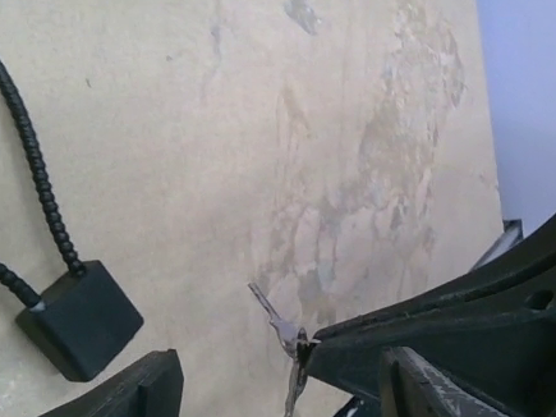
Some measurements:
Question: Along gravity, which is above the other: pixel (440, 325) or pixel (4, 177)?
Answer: pixel (440, 325)

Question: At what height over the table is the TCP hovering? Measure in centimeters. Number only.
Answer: 10.1

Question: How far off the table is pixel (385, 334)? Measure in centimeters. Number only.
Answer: 10.6

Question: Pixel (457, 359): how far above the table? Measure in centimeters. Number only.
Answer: 12.6

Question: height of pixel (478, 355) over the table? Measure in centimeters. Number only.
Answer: 13.2

